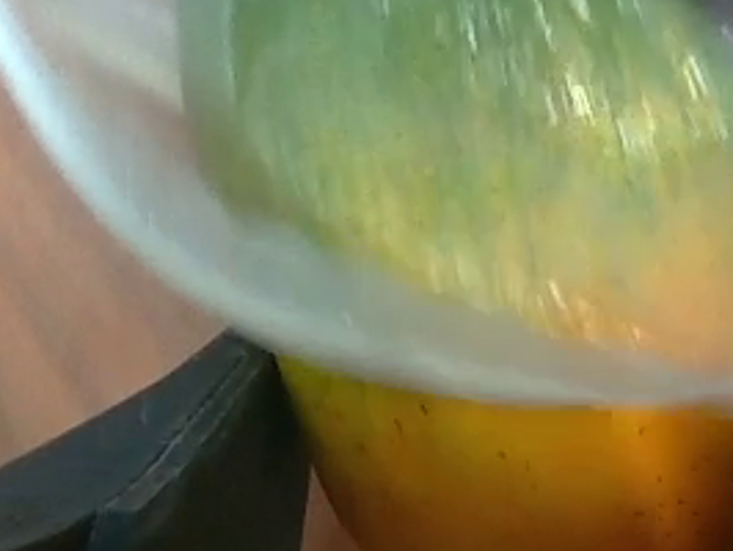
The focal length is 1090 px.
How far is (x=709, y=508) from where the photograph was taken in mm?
114

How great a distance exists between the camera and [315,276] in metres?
0.114

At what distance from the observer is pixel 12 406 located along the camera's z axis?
0.591 ft

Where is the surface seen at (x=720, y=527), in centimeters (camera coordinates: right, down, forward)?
(3.9, 2.8, 11.6)

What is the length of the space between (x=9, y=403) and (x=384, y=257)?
0.093 m

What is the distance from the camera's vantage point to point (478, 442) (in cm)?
11.0

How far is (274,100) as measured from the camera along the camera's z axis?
11.4 centimetres

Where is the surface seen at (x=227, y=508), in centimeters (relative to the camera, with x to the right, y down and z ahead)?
(-1.2, 2.1, 10.1)

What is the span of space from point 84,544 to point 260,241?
0.153 feet

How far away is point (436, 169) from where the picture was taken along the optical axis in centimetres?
10.8

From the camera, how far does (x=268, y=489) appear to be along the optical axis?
11.4 centimetres

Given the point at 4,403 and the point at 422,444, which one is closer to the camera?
the point at 422,444

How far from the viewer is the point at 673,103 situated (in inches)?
4.10

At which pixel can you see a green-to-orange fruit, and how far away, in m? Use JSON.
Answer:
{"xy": [524, 533], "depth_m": 0.113}

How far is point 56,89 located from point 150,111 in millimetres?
17

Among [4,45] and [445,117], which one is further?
[4,45]

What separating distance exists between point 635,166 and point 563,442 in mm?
28
